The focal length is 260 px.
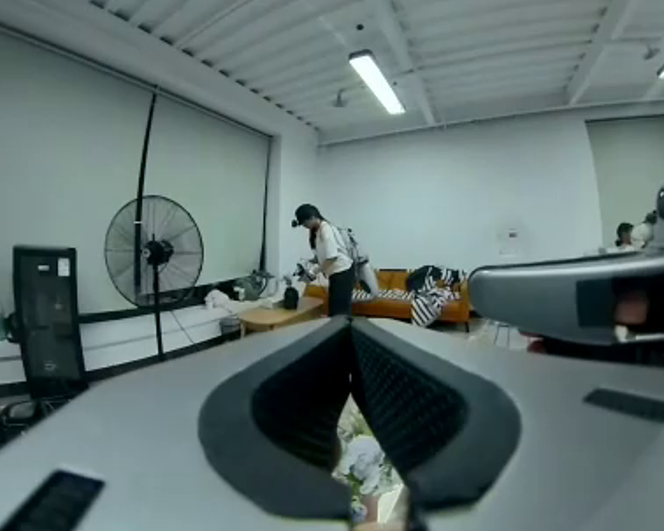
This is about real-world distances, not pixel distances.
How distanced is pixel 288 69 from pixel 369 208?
2.228m

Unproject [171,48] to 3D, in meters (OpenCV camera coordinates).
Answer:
(-1.495, -1.825, 1.642)

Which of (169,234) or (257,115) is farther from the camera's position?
(257,115)

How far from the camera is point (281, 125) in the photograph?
316.9cm

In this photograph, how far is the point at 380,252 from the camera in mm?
3833

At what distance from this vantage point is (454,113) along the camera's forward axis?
2.946 meters

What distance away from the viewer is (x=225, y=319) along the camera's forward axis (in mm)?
2730

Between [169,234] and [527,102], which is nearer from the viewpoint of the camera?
[169,234]

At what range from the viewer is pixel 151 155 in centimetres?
203.2

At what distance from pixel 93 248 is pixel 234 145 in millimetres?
1902

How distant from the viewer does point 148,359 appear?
81.23 inches

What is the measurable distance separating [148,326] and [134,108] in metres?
1.919

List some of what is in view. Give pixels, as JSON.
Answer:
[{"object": "flowers", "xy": [364, 463]}]

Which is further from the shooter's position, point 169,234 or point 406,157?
point 406,157

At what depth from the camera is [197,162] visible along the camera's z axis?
2.475 m

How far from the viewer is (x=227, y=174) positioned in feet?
9.352

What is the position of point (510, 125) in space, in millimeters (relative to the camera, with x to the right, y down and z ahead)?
(2382, -1700, 2755)

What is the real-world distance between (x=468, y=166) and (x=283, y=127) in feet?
8.408
